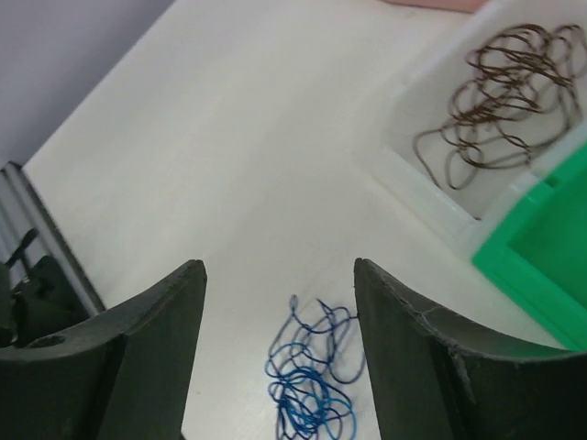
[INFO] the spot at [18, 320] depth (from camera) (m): 0.352
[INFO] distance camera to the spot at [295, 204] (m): 0.379
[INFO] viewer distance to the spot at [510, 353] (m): 0.063
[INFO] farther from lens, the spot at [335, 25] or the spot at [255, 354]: spot at [335, 25]
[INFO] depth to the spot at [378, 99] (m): 0.389
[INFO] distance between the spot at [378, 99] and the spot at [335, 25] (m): 0.119
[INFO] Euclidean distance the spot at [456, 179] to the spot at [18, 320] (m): 0.406
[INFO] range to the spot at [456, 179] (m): 0.332
